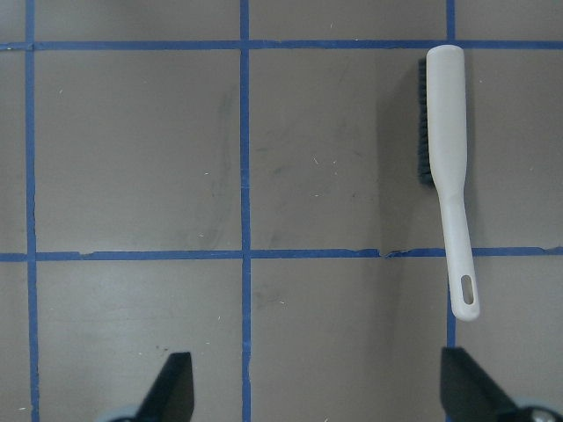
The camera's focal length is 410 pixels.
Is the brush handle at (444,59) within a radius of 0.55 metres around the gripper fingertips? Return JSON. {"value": true}
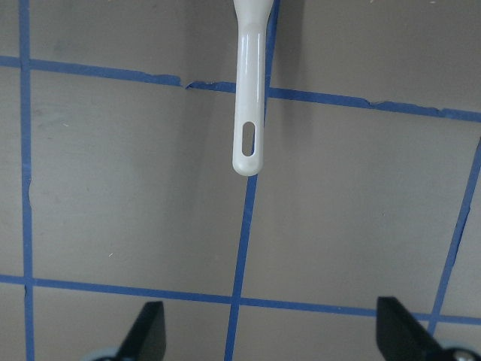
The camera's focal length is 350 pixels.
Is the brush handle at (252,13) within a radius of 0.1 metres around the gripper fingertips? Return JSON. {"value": false}
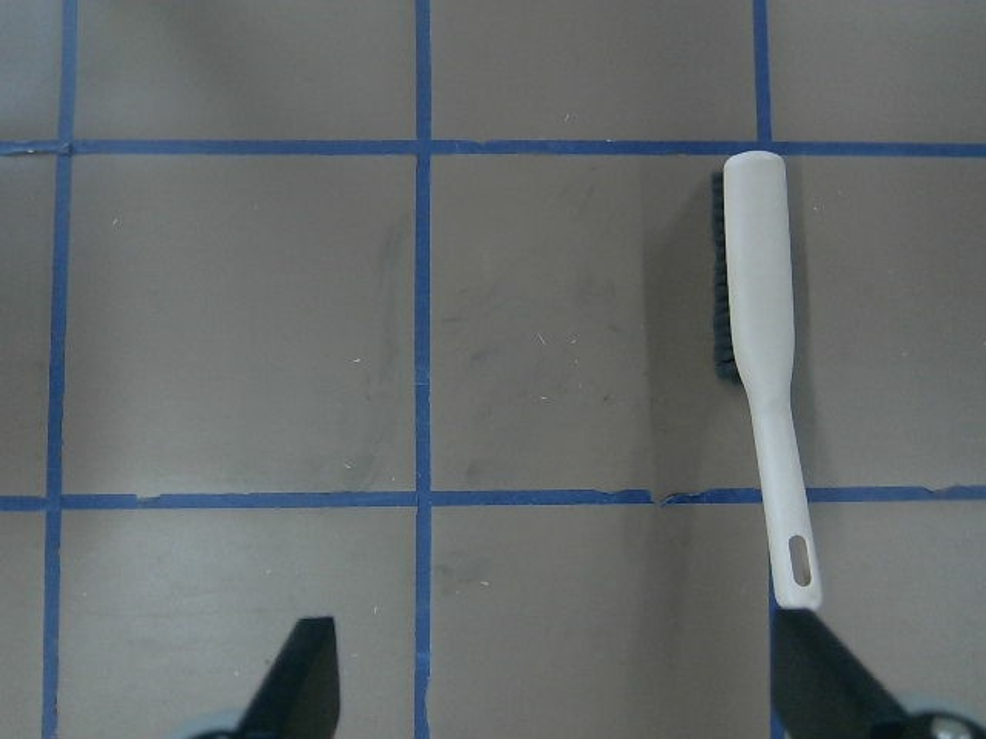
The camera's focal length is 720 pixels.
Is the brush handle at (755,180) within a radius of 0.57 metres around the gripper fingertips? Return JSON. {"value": true}
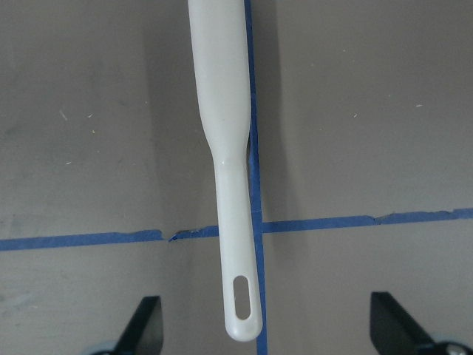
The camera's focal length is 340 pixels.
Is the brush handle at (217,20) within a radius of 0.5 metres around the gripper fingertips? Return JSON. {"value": true}
